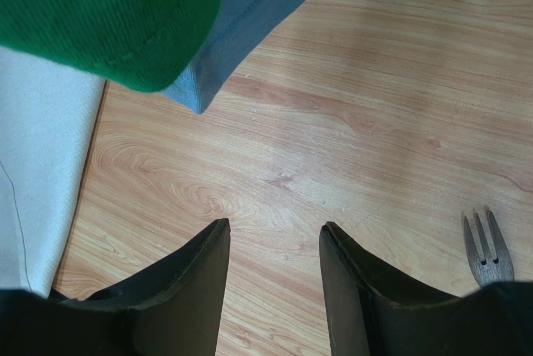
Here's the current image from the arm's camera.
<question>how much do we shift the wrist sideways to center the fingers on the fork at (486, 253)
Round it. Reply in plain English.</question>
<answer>14 cm to the right, approximately.</answer>
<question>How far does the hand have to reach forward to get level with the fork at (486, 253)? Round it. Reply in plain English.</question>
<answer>3 cm along the approach axis.</answer>
